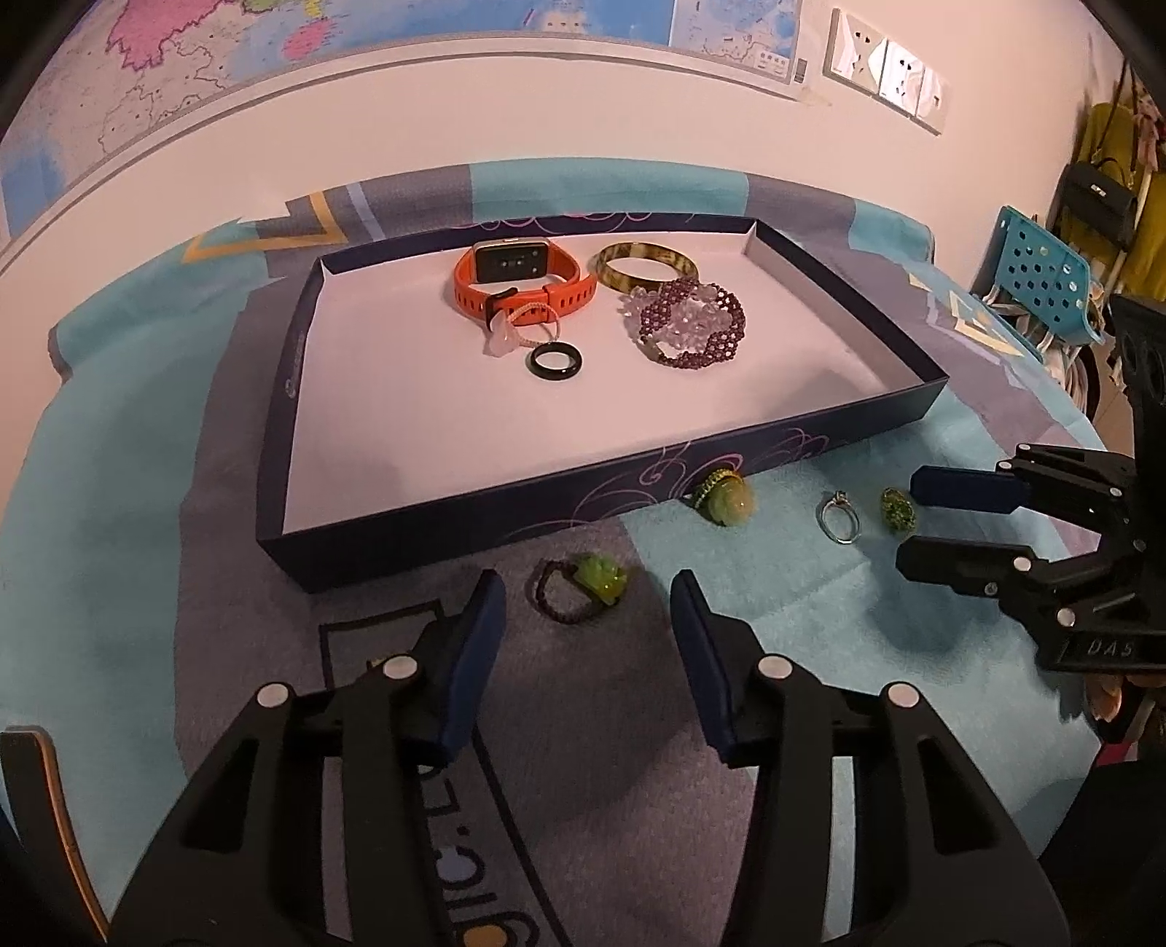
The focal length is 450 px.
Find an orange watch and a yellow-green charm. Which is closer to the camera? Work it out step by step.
Orange watch: at (528, 258), depth ≈ 22.5 cm
Yellow-green charm: at (722, 497), depth ≈ 14.4 cm
Compare the depths: 14.4 < 22.5
Closer: yellow-green charm
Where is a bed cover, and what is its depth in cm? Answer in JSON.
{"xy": [589, 820], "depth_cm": 8.8}
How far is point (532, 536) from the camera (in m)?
0.14
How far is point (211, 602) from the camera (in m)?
0.11
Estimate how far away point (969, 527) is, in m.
0.15
